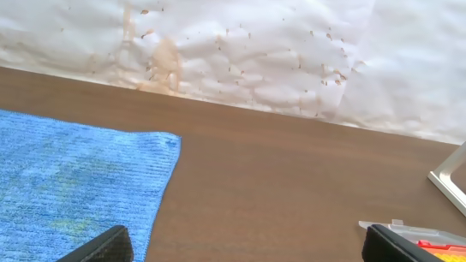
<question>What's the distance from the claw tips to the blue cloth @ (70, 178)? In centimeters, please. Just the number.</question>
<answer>31.1</answer>
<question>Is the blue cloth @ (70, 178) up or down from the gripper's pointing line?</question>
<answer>down</answer>
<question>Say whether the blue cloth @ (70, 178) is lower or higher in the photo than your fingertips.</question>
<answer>higher</answer>
